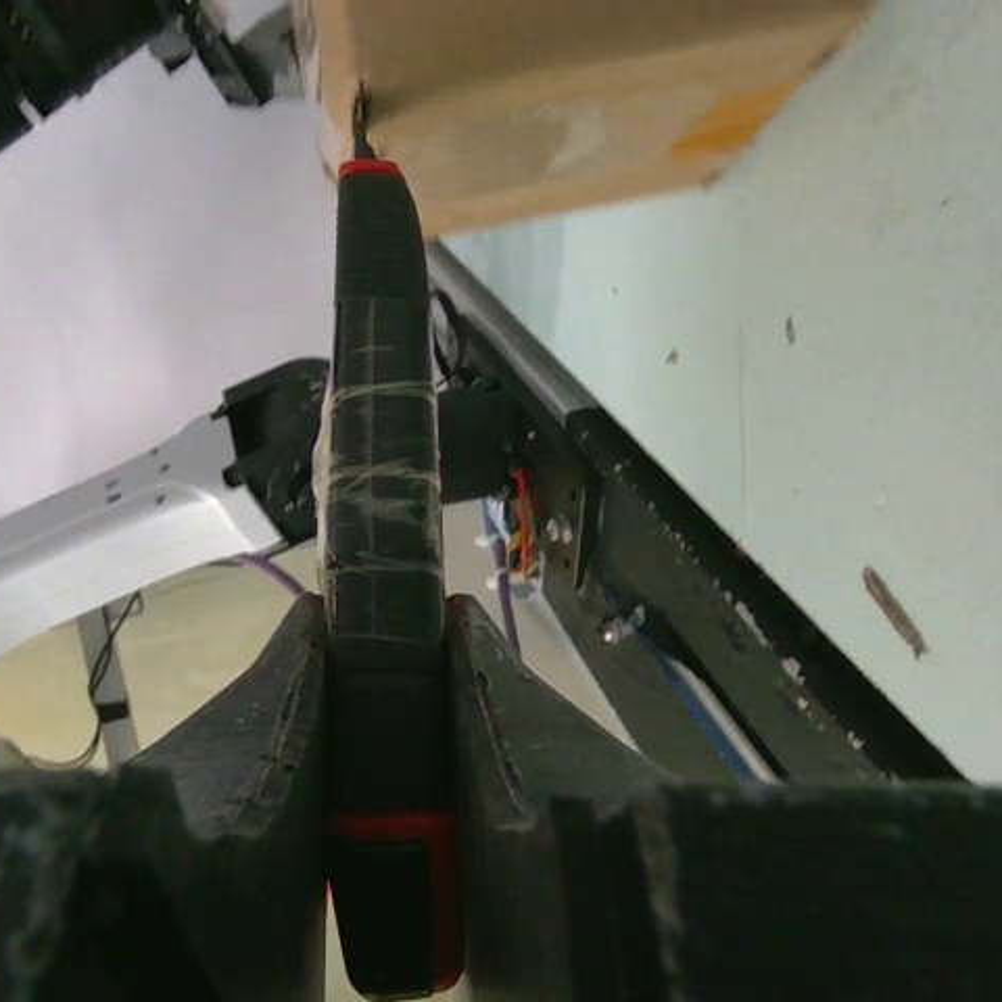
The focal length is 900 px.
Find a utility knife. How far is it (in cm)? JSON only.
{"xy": [380, 418], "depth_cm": 13.8}
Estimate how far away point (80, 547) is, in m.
0.446
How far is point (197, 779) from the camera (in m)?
0.075
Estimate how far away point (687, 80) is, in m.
0.213
